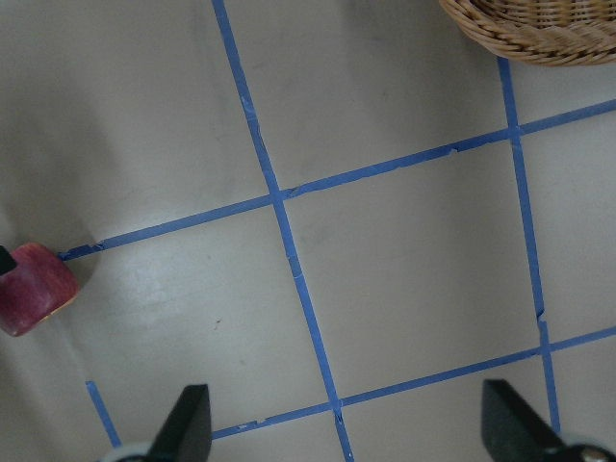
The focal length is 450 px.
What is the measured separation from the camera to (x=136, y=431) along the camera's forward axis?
49.2 cm

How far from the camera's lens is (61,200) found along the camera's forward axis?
426mm

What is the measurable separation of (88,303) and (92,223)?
0.08 m

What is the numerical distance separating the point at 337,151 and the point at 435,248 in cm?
14.0

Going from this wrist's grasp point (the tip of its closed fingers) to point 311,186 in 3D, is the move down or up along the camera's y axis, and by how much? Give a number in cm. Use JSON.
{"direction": "up", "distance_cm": 10.1}

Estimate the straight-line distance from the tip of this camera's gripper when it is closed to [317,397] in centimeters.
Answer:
35.2

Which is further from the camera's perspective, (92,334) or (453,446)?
(453,446)

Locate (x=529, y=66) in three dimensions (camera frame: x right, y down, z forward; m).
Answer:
(0.203, -0.152, 0.413)

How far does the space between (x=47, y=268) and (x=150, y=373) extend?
0.509 feet

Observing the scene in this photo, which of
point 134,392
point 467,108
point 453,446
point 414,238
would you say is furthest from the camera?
point 453,446

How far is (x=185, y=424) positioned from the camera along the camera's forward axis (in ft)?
0.39

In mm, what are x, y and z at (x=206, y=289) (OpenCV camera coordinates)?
(-105, 59, 454)

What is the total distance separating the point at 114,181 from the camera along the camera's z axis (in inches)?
16.68

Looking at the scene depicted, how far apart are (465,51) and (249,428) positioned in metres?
0.45

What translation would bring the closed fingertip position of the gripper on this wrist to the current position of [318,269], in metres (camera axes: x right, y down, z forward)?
(-0.004, -0.019, 0.293)

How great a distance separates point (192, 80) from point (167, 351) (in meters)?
0.27

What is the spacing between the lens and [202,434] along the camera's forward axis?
13.6 centimetres

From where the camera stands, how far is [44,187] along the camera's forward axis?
1.387 ft

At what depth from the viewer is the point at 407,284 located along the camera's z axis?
0.46 m

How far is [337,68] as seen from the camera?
0.41 meters

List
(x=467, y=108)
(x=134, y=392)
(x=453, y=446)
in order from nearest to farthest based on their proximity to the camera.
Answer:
1. (x=467, y=108)
2. (x=134, y=392)
3. (x=453, y=446)

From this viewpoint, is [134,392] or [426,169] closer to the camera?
[426,169]

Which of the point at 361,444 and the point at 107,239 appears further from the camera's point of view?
the point at 361,444

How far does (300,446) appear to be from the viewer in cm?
50.4

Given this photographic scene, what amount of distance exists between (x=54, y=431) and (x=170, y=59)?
0.41 metres

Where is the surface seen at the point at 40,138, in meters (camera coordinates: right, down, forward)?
(-0.248, -0.086, 0.412)

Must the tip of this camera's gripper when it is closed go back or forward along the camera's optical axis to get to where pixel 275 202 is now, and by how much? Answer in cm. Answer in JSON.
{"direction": "forward", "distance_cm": 27.5}
